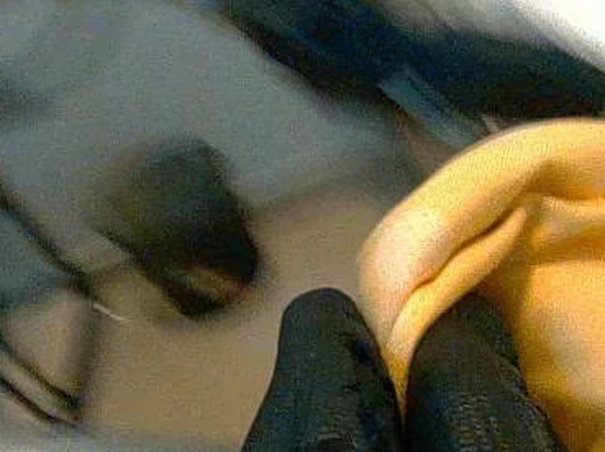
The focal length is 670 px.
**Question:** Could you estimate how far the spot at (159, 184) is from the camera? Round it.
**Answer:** 0.98 m.

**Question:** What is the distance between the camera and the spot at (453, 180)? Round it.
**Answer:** 0.08 m.

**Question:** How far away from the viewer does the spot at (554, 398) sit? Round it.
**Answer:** 0.08 m.

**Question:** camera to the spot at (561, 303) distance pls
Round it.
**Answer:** 0.08 m.

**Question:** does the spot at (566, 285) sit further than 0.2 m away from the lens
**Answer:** Nope.

